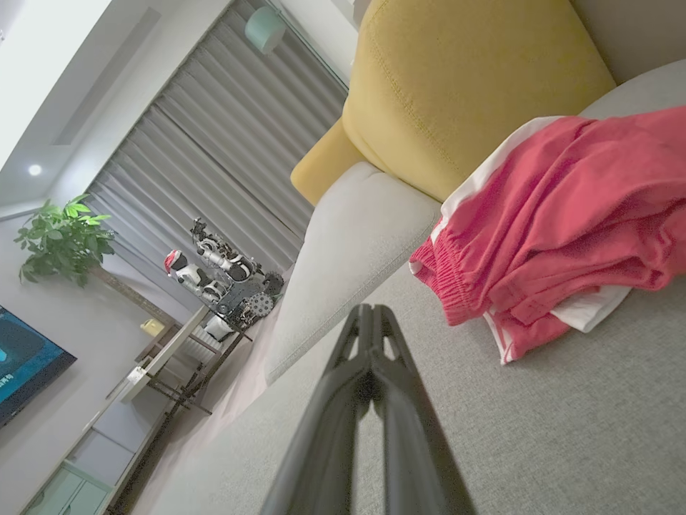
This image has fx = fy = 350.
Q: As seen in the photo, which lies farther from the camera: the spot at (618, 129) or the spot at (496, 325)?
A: the spot at (496, 325)
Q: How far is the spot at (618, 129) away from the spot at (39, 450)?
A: 294.8 cm
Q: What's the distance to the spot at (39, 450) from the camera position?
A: 204.9 cm
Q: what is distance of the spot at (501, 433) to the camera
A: 19.5 cm
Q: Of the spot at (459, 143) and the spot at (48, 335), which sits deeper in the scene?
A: the spot at (48, 335)
